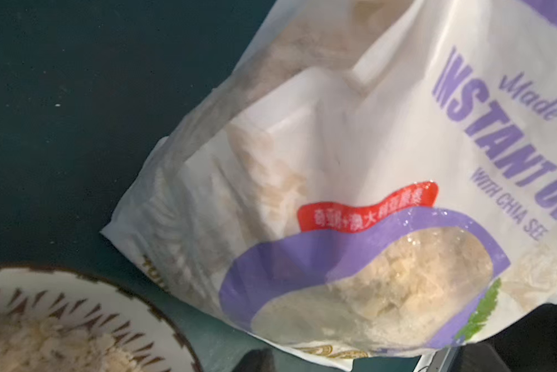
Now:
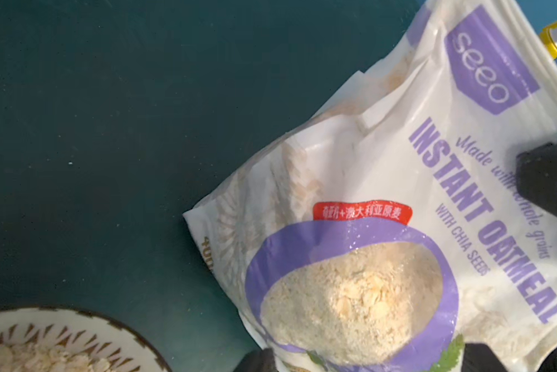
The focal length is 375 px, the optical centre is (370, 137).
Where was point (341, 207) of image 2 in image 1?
moved
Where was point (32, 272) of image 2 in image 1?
[12, 231]
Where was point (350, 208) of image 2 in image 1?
moved
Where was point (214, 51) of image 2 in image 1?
out of view
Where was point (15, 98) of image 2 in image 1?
out of view
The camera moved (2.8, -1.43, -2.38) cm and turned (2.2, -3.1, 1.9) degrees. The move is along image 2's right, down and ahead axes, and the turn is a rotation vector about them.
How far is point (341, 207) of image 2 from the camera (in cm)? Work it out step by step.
Match in image 1: it moved, so can't triangulate
Estimated depth ≈ 13.2 cm
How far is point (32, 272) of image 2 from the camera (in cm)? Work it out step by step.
Match in image 1: (12, 231)
Lens distortion: small, but non-square pixels can throw off triangulation
Estimated depth ≈ 16.8 cm
